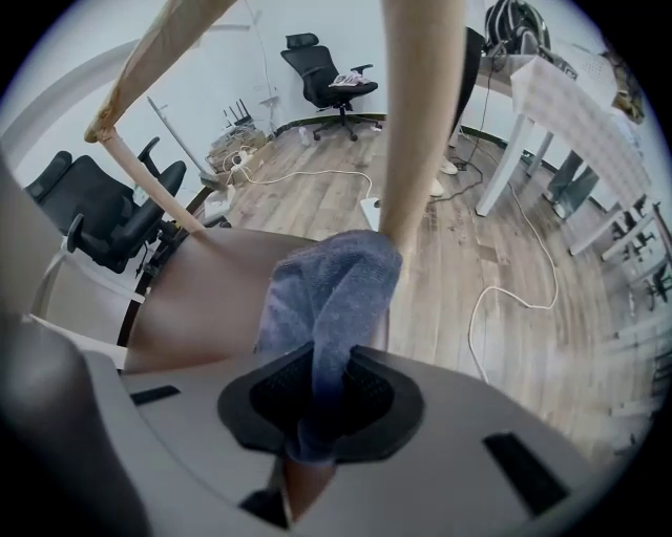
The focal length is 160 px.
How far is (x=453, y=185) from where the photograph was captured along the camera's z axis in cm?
73.6

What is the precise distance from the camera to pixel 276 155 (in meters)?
1.280

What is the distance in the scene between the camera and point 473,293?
0.475 metres

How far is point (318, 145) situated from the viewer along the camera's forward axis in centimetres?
122.4

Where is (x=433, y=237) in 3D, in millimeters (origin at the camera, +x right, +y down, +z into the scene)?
(452, -138, 609)

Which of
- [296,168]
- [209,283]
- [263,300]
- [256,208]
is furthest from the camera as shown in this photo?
[296,168]

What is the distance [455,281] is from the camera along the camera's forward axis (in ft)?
1.671

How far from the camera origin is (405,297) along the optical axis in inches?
20.61

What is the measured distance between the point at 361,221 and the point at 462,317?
56.6 cm

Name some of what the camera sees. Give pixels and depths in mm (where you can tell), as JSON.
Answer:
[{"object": "seat", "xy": [200, 294], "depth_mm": 165}, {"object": "cloth", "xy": [337, 290]}]

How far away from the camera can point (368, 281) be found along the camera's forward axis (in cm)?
9.0

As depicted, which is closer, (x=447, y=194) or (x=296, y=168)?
(x=447, y=194)

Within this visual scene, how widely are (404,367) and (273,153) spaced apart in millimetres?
1811

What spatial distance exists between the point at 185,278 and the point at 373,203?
0.758 metres

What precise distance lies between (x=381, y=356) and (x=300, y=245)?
132 mm

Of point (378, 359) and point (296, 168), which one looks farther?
point (296, 168)

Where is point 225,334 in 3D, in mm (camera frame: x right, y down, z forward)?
(-103, 65, 136)

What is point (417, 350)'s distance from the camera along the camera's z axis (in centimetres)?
43.8
